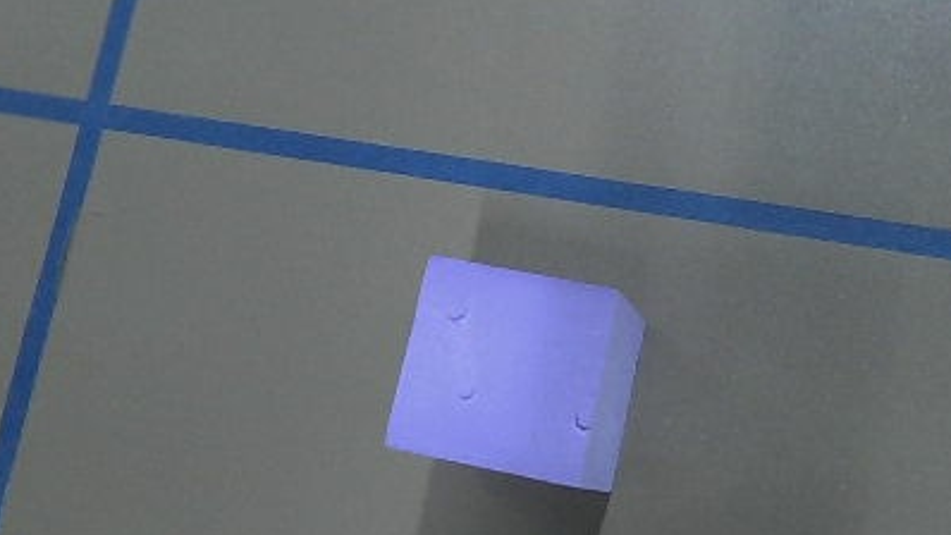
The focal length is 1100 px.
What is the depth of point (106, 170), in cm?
42.3
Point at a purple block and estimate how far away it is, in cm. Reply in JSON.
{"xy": [524, 357], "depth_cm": 32.8}
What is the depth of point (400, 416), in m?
0.330
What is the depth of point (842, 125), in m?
0.386
